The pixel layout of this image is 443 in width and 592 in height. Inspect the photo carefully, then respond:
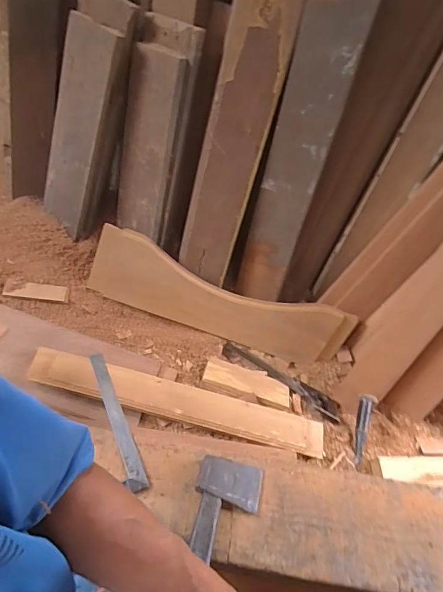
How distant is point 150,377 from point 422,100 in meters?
0.86

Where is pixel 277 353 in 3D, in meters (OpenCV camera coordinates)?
(0.160, 0.167, 1.195)

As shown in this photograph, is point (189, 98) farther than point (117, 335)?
No

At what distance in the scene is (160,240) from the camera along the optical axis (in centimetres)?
107.9

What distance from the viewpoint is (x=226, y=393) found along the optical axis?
3.450 feet

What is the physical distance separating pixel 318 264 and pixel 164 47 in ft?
2.20

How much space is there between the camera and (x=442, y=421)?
119.9 cm

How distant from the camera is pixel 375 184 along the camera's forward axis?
1.02m

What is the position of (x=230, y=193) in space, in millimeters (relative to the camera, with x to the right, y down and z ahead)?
(20, -245, 1001)

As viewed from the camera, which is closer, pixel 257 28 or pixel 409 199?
pixel 257 28

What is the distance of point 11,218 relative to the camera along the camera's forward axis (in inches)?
41.98

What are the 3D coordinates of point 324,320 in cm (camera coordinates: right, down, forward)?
(28.0, 6.7, 113.0)

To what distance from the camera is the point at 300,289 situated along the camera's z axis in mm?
1234

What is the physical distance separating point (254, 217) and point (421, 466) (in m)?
0.77

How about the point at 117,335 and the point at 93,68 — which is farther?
the point at 117,335

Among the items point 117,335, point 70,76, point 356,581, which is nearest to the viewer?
point 356,581

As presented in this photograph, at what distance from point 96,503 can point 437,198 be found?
942 mm

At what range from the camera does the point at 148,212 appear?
102.2 centimetres

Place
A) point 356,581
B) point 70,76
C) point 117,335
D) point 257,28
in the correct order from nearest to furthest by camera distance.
point 356,581 < point 257,28 < point 70,76 < point 117,335

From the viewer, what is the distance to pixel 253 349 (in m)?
1.18

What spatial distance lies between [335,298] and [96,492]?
0.91 metres

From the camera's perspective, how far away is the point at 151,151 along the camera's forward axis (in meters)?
0.94

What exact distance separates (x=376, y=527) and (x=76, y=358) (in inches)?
28.07
